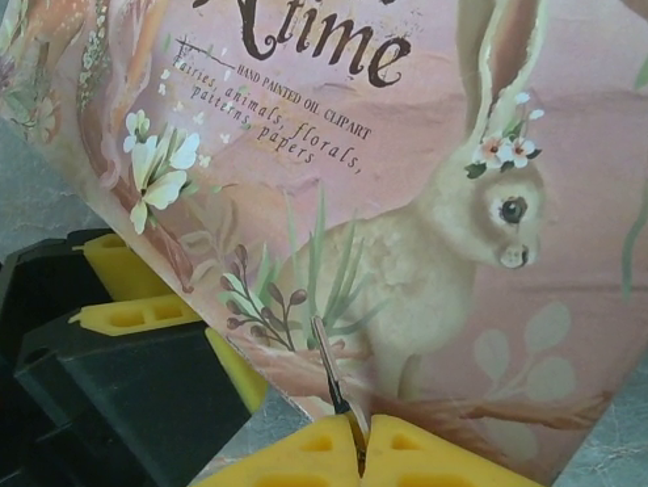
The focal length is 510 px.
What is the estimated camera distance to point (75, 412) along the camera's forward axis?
5.51 inches

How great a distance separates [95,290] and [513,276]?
0.535 ft

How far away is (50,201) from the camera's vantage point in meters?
0.357

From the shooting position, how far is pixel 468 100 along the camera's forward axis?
0.090m

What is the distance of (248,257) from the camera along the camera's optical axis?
118 millimetres

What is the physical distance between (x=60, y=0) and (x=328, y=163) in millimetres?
132

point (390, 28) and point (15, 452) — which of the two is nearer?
point (390, 28)

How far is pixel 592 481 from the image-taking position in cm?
14.7

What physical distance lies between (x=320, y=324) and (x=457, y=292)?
3.0cm

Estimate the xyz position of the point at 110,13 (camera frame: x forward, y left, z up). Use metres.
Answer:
(0.160, 0.064, 0.069)

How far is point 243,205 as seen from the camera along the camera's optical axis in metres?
0.118

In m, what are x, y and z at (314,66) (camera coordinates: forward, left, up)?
(0.110, 0.002, 0.038)

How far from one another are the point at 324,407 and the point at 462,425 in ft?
0.096

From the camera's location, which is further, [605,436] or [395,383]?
[605,436]

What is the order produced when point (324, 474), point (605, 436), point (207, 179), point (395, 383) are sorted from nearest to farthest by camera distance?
point (324, 474), point (395, 383), point (207, 179), point (605, 436)

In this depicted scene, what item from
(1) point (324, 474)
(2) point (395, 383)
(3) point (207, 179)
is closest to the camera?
(1) point (324, 474)

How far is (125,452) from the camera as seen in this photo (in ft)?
0.493

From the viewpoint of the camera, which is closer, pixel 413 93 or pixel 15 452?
pixel 413 93

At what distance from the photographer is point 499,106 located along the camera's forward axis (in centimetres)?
8.7

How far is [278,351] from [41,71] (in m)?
0.140

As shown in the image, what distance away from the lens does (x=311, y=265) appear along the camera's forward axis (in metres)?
0.106

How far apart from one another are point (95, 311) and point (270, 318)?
64mm

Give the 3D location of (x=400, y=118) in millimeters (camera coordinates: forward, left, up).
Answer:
(97, -15, 24)
